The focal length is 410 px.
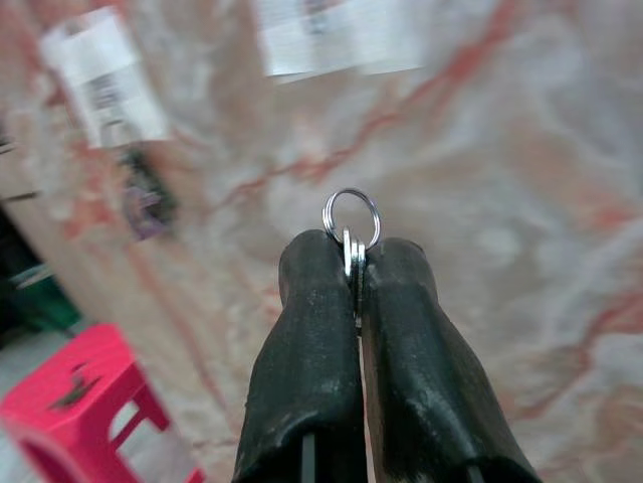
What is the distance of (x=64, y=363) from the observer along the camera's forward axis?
0.871 m

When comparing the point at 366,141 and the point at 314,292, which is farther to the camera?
the point at 366,141

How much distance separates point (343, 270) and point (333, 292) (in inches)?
0.56

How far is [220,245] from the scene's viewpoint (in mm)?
348

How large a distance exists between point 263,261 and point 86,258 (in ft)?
0.851

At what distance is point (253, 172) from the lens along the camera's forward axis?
0.964ft

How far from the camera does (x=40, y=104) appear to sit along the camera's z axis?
36.7 cm

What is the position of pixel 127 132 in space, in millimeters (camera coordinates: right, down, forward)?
(-161, -89, 331)

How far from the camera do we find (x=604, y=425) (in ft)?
0.867

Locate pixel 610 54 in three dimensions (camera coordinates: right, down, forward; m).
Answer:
(0.123, -0.080, 0.173)

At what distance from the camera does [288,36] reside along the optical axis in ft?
0.766

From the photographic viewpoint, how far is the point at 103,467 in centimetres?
75.9

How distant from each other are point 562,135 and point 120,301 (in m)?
0.471

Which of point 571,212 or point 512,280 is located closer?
point 571,212

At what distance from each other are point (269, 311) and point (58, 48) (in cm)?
27.3

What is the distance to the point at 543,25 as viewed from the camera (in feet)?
0.585

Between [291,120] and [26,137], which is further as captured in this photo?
[26,137]
